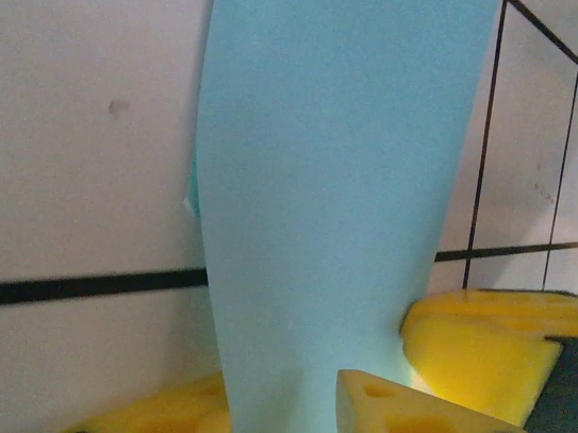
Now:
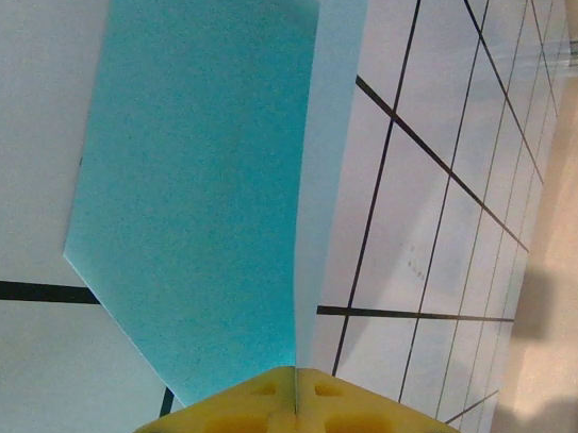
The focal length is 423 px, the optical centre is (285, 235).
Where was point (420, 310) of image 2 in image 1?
[552, 240]
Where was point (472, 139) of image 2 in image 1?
out of view
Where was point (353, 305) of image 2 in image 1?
[475, 246]
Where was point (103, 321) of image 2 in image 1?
[178, 308]
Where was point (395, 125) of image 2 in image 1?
[509, 5]
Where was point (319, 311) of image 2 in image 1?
[438, 258]
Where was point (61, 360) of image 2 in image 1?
[134, 362]
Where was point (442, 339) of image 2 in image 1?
[577, 271]
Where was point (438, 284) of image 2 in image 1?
[570, 206]
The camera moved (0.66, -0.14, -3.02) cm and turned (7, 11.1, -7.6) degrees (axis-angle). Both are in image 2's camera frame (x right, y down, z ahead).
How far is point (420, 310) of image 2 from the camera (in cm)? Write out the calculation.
Same point in image 1: (552, 240)
Lens distortion: small
With the camera's turn undone = (552, 240) rotated by (-7, -11.1, 7.6) degrees = (446, 317)
Parallax in x = 446 − 420 = 26 px
Pixels from centre = 446 − 285 = 161 px
Depth = (focal length × move right − pixels from centre × move ahead) ÷ parallax = (423 × 0.66 − 161 × (-3.02)) ÷ 26 = (279.18 − (-486.22)) ÷ 26 = 765.4 ÷ 26 = 29.4 cm
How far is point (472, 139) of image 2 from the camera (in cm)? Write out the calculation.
Same point in image 1: out of view, so can't triangulate
Depth by eye ≈ 31.5 cm
